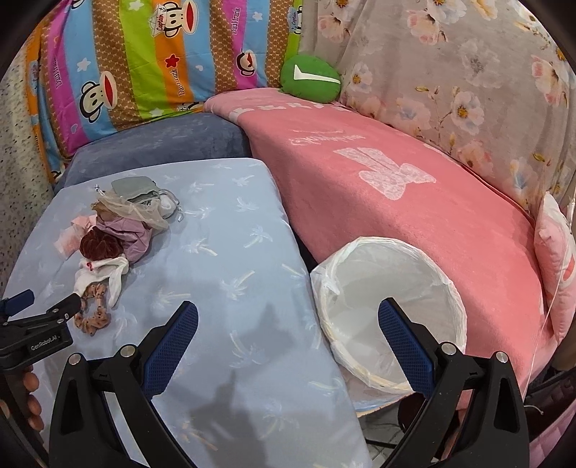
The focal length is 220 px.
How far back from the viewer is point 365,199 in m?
0.414

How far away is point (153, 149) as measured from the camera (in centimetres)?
59.5

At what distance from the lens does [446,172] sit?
58.6 centimetres

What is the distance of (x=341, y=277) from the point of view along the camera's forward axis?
0.389 metres

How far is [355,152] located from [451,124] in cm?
56.5

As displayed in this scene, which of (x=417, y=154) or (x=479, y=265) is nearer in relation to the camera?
(x=479, y=265)

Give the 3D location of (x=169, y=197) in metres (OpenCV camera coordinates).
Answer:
(-0.208, -0.078, 0.339)

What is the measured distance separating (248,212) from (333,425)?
34.8cm

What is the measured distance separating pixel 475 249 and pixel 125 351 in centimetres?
52.6

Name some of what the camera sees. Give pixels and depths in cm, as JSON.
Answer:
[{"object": "white-lined bin", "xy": [354, 300], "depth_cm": 45.6}, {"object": "pink blanket", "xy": [396, 187], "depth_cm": 44.2}]

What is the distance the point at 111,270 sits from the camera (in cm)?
22.9

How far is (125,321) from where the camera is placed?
21.5cm

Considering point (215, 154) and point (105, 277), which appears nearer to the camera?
point (105, 277)

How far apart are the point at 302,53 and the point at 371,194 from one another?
1163 mm

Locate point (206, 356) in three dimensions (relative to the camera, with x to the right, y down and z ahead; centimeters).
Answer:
(-9.2, 12.6, 21.2)

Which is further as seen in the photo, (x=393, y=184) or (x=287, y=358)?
(x=393, y=184)

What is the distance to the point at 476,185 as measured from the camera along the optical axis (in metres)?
0.574

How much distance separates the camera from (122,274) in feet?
0.853
